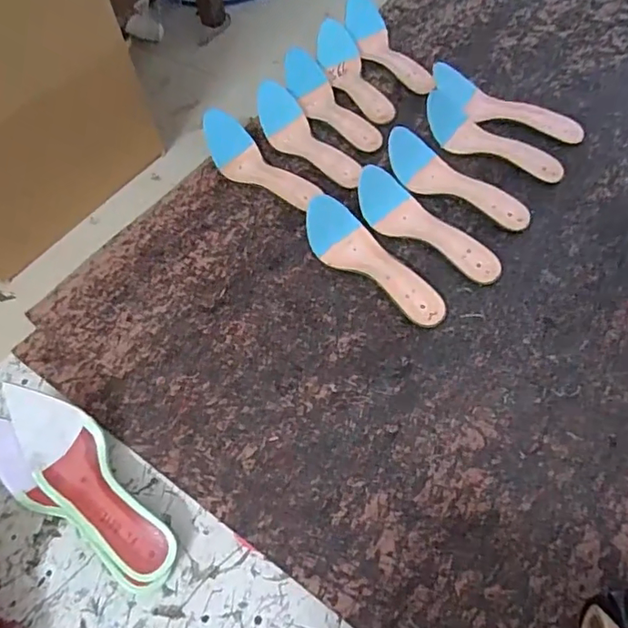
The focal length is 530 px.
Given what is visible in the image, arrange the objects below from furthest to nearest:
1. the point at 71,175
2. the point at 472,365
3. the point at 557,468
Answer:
the point at 71,175 → the point at 472,365 → the point at 557,468

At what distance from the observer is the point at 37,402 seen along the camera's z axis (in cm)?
54.9

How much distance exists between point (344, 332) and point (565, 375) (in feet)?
0.836

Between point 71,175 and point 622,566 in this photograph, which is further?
point 71,175

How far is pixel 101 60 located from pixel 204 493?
547mm

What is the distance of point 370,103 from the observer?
0.867 metres

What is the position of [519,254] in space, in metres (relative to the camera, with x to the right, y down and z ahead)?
(0.268, -0.078, 0.694)

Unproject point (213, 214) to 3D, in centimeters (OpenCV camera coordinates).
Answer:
(-14.6, -14.5, 77.2)

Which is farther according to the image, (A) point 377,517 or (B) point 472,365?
(B) point 472,365

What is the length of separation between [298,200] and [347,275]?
0.153 m

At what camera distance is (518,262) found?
687mm

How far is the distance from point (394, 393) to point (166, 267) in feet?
1.151

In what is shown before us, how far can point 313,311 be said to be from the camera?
0.664m

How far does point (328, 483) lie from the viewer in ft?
1.790

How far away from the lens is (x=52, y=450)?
0.546m

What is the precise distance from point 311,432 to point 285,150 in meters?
0.465

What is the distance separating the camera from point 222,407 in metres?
0.602

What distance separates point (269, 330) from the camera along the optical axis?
655mm

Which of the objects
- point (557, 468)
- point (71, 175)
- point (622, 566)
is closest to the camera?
point (622, 566)

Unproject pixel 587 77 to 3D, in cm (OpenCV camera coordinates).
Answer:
(46.2, -39.9, 89.6)

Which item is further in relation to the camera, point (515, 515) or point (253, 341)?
point (253, 341)

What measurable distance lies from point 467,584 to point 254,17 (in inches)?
41.59

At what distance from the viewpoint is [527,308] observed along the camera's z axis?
2.122ft
